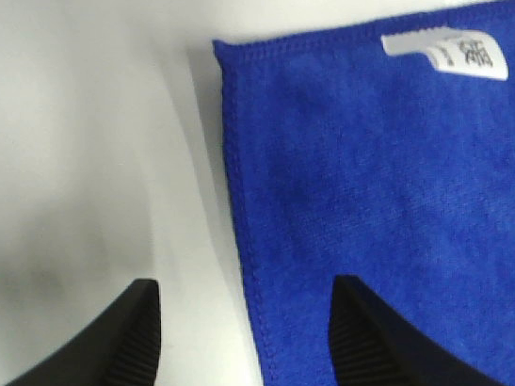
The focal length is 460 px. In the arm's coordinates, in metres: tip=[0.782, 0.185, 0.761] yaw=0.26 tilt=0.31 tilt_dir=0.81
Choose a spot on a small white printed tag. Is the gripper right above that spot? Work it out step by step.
Small white printed tag: pixel (466, 52)
Spot straight below the gripper: (213, 263)
Gap right in the image ≈ 0.086 m
Gap up in the image ≈ 0.070 m
Image right, in the arm's axes = (cos(yaw), sin(yaw)) = (cos(0.26), sin(0.26)) = (0.966, 0.257)
Image up, in the arm's axes = (-sin(yaw), cos(yaw)) = (-0.257, 0.966)
Move = gap right × image right + gap up × image up = 0.086 × (0.966, 0.257) + 0.070 × (-0.257, 0.966) = (0.065, 0.090) m
Goal = tip + move = (0.782, 0.185) + (0.065, 0.090) = (0.847, 0.275) m
Distance to move = √(0.065² + 0.090²) = 0.111 m
Lined up (within 0.02 m)? 0.111 ≥ 0.02, so no
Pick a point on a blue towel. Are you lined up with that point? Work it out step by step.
Blue towel: pixel (380, 168)
Spot straight below the gripper: (213, 263)
Gap right in the image ≈ 0.059 m
Gap up in the image ≈ 0.031 m
Image right, in the arm's axes = (cos(yaw), sin(yaw)) = (cos(0.26), sin(0.26)) = (0.966, 0.257)
Image up, in the arm's axes = (-sin(yaw), cos(yaw)) = (-0.257, 0.966)
Move = gap right × image right + gap up × image up = 0.059 × (0.966, 0.257) + 0.031 × (-0.257, 0.966) = (0.049, 0.045) m
Goal = tip + move = (0.782, 0.185) + (0.049, 0.045) = (0.831, 0.230) m
Distance to move = √(0.049² + 0.045²) = 0.067 m
Lined up (within 0.02 m)? 0.067 ≥ 0.02, so no
